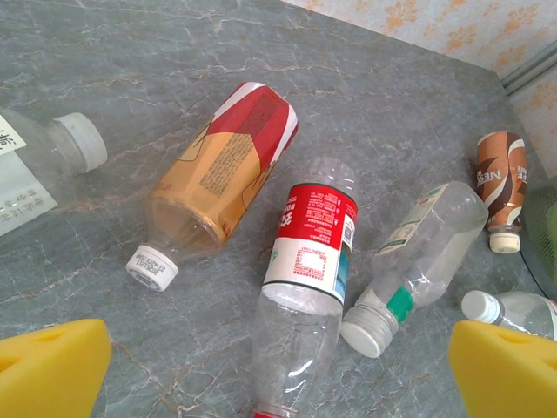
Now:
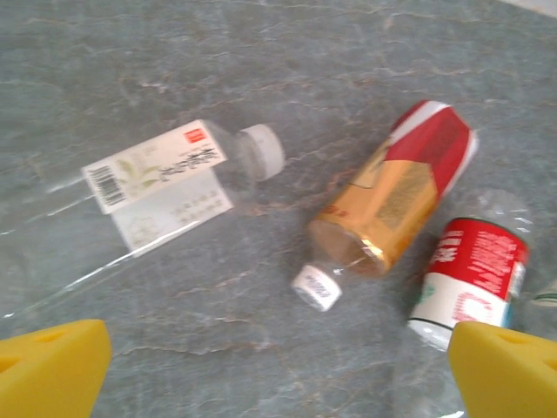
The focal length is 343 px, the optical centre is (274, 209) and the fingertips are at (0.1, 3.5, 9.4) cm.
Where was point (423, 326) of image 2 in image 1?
[271, 289]
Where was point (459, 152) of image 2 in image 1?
[281, 124]
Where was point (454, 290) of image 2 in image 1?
[293, 248]
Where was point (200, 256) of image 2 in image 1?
[19, 260]
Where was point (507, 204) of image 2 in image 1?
[333, 167]
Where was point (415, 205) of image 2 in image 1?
[239, 171]
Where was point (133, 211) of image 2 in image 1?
out of view
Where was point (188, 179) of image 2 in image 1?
out of view
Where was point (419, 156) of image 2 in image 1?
[239, 128]
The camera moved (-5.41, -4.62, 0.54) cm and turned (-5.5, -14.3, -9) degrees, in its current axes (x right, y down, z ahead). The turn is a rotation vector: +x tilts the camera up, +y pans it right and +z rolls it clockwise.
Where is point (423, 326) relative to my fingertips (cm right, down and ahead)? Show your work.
Match in image 1: (271, 289)
Lens distortion: small
With the camera's turn undone = (271, 289) rotated by (5.5, 14.3, 9) degrees = (347, 262)
Disparity in x = 347 − 423 = -76 px
Pixels from centre = 347 − 274 = 73 px
Depth = (focal length × move right − pixels from centre × move ahead) ÷ disparity = (343 × (-5.41) − 73 × 0.54) ÷ (-76) = (-1855.63 − 39.42) ÷ (-76) = -1895.05 ÷ (-76) = 24.9 cm
Right of the camera ≈ 11.0 cm
Down from the camera ≈ 8.6 cm
From the fingertips = (right, down, depth) − fingertips = (11.0, 8.6, 24.9) − (0.1, 3.5, 9.4) = (10.9, 5.1, 15.5) cm
Between the fingers? no
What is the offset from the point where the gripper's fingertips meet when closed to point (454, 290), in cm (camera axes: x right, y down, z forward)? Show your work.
Match in image 1: (293, 248)
Lens distortion: small
With the camera's turn undone = (293, 248) rotated by (5.5, 14.3, 9) degrees = (377, 225)
Disparity in x = 377 − 454 = -77 px
Pixels from centre = 377 − 274 = 103 px
Depth = (focal length × move right − pixels from centre × move ahead) ÷ disparity = (343 × (-5.41) − 103 × 0.54) ÷ (-77) = (-1855.63 − 55.62) ÷ (-77) = -1911.25 ÷ (-77) = 24.8 cm
Right of the camera = (x − centre x) × depth ÷ focal length = (454 − 274) × 24.8 ÷ 343 = 13.0 cm
Down from the camera = (y − centre y) × depth ÷ focal length = (290 − 209) × 24.8 ÷ 343 = 5.9 cm
From the fingertips = (right, down, depth) − fingertips = (13.0, 5.9, 24.8) − (0.1, 3.5, 9.4) = (12.9, 2.4, 15.4) cm
Between the fingers? no
